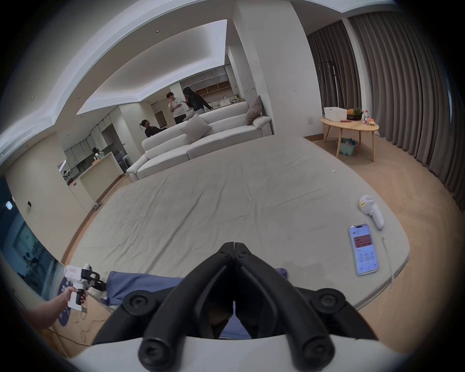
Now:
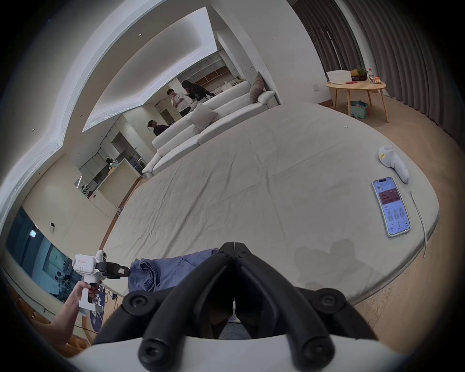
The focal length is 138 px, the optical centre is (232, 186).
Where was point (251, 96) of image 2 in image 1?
[247, 117]
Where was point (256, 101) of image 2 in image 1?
[251, 123]
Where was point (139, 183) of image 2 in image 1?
[121, 181]
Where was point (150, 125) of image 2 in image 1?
[142, 124]
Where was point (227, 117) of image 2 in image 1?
[220, 134]
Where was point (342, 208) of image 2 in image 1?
[319, 248]
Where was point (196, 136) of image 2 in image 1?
[186, 146]
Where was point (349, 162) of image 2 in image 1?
[331, 206]
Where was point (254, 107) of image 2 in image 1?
[248, 130]
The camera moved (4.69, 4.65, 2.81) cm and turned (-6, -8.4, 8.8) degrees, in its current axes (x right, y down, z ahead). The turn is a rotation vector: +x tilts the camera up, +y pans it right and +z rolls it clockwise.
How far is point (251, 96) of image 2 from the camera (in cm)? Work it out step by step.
In image 1: (247, 117)
Lens distortion: too large to triangulate
Depth by eye ≈ 179.6 cm
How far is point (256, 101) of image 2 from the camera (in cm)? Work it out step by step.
In image 1: (251, 123)
Lens distortion: too large to triangulate
Depth by eye ≈ 186.0 cm
